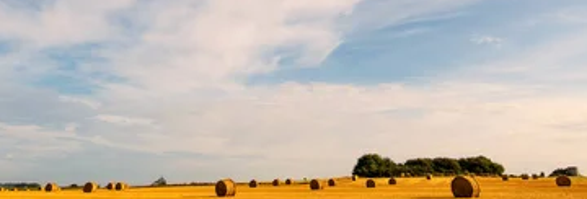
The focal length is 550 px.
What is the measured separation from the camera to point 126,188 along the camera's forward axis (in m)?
59.0

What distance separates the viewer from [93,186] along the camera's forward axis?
1902 inches

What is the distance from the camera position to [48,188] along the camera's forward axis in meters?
54.0

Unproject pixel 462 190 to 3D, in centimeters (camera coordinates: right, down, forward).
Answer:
(777, 421, 2585)

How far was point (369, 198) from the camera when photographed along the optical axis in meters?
25.3

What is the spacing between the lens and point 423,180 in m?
63.1

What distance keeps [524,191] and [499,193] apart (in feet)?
10.1

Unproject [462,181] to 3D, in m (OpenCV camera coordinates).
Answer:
(7.84, 3.87, 26.08)

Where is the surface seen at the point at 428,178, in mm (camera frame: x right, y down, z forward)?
(15656, 9319, 65151)

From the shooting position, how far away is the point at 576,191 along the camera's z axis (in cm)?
3138

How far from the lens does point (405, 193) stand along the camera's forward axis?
31.5m

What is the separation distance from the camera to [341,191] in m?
36.7

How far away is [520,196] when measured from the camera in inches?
1006
